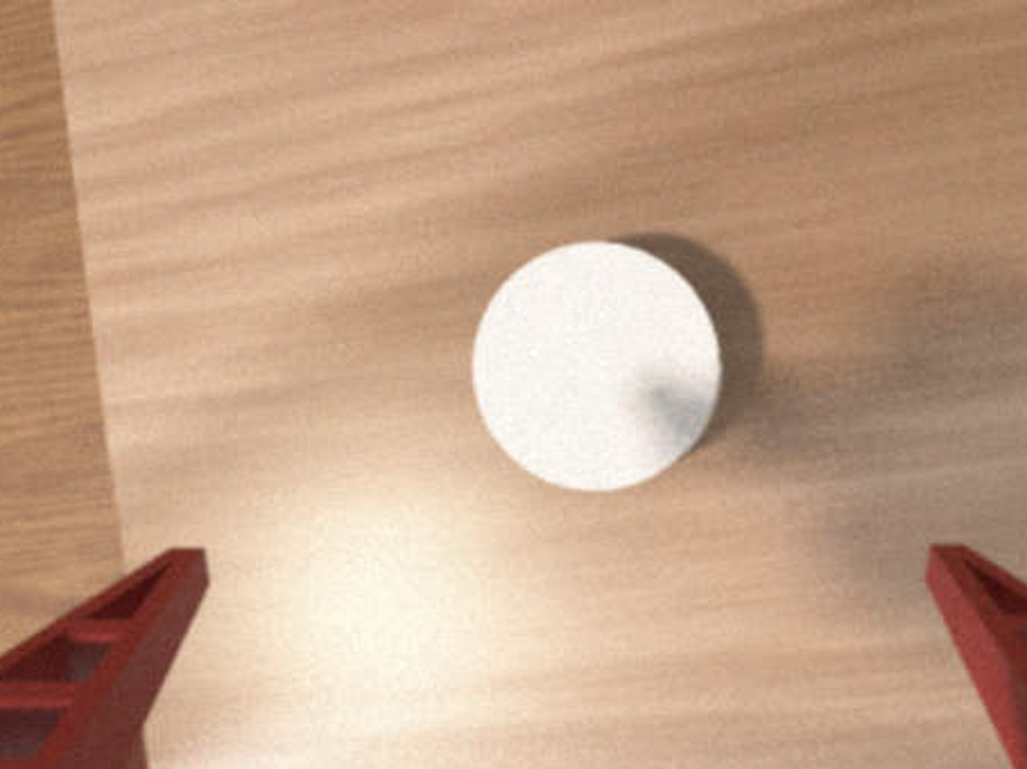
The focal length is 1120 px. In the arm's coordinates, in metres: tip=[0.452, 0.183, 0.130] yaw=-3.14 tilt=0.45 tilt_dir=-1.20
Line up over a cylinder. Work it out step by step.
Cylinder: at (596, 367)
Going straight down, the gripper lands at: (659, 490)
Error right in the image ~ -0.011 m
Error up in the image ~ 0.026 m
Image right, in the arm's axes = (cos(yaw), sin(yaw)) = (cos(-3.14), sin(-3.14)) = (-1.000, -0.002)
Image up, in the arm's axes = (-sin(yaw), cos(yaw)) = (0.002, -1.000)
Move = error right * image right + error up * image up = -0.011 * (-1.000, -0.002) + 0.026 * (0.002, -1.000) = (0.011, -0.026) m
Goal = tip + move = (0.452, 0.183) + (0.011, -0.026) = (0.463, 0.157) m
Length of the move = sqrt(0.011**2 + (-0.026)**2) = 0.028 m
Lined up to begin with (within 0.02 m)? 0.028 >= 0.02, so no
